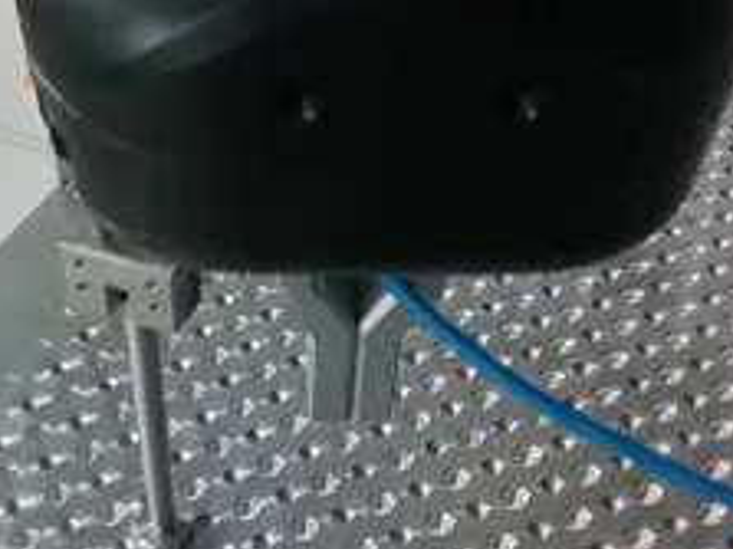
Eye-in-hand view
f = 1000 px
- closest to cam between the point at column 294, row 192 and the point at column 527, row 488?
Options: the point at column 294, row 192 | the point at column 527, row 488
- the point at column 294, row 192
- Does the point at column 175, row 284 fall at a range of less than 30 centimetres from the camera?
Options: Yes | No
- Yes
- depth from camera for the point at column 310, row 208
Options: 19.1 centimetres | 8.9 centimetres
- 8.9 centimetres
- Camera distance of the point at column 67, row 366?
Options: 188.4 centimetres | 109.2 centimetres | 36.7 centimetres | 63.3 centimetres
- 36.7 centimetres
